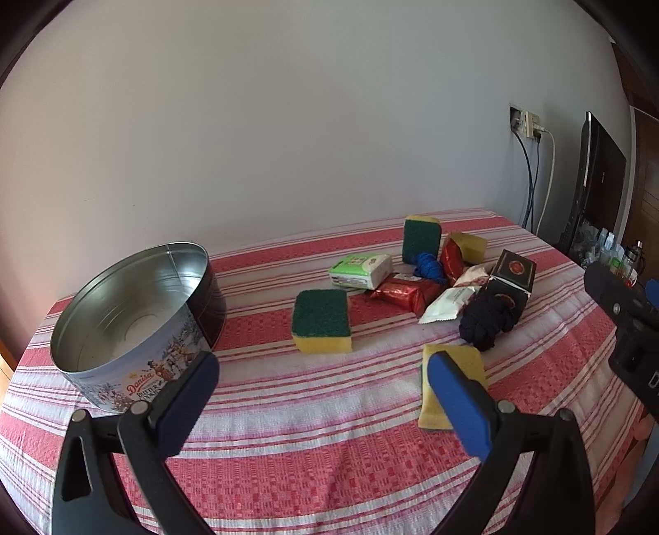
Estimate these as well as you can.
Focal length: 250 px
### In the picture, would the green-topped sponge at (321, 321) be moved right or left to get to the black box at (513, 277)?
Right.

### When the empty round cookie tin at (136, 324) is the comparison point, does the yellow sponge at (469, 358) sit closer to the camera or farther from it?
Closer.

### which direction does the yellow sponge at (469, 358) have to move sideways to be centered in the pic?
Left.

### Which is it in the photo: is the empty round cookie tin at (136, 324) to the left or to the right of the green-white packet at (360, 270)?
Left.

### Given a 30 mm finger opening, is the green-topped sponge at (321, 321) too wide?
Yes.

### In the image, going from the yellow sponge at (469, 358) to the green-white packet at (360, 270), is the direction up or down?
Up.

